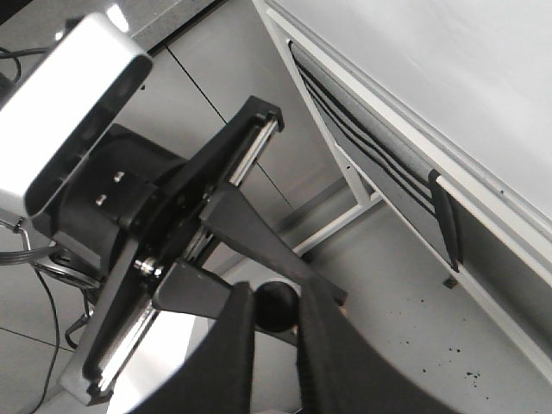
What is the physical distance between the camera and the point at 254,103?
216mm

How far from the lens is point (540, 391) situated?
37.59 inches

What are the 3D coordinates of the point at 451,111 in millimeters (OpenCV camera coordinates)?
(139, -70, 344)

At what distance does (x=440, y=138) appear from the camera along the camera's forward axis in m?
0.399

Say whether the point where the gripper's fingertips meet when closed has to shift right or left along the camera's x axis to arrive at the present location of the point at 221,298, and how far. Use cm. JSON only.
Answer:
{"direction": "left", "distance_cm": 2.5}

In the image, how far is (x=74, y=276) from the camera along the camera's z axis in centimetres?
41.0

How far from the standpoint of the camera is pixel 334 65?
56.6 centimetres

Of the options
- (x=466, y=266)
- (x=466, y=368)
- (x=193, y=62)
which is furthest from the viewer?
(x=466, y=368)

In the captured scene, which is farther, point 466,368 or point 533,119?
point 466,368

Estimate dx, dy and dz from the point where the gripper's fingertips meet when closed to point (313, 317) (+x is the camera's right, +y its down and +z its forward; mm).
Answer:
(7, -6, -26)

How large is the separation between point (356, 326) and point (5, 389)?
1.193 m

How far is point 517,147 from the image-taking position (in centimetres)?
28.8

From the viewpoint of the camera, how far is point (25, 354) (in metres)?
1.328

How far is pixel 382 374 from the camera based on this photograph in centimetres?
7.1

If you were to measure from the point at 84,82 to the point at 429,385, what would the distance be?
1.139 meters

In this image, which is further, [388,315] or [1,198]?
[388,315]

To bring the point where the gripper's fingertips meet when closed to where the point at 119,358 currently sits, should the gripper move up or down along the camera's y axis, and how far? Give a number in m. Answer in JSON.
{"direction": "down", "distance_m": 0.039}

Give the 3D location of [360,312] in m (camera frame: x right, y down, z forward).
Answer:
(0.234, 0.333, 1.232)

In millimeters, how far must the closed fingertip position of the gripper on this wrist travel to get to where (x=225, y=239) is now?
73

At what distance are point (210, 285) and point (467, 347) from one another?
1077mm

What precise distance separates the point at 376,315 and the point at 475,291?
0.537 m

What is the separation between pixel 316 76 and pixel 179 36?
12.18 inches

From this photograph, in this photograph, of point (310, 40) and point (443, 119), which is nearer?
point (443, 119)

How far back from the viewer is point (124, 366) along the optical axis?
0.630 ft

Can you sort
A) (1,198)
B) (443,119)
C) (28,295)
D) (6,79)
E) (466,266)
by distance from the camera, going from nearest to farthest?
(1,198), (6,79), (443,119), (466,266), (28,295)

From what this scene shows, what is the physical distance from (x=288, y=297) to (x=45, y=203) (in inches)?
3.82

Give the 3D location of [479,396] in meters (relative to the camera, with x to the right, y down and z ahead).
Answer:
(0.469, 0.466, 1.001)
